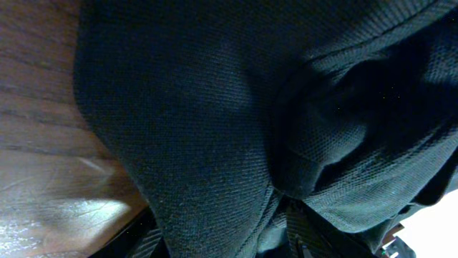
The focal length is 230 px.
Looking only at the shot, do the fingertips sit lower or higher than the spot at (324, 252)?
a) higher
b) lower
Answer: a)
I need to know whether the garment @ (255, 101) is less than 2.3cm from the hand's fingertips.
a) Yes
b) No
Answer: b)
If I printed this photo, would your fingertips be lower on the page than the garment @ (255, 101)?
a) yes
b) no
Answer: a)
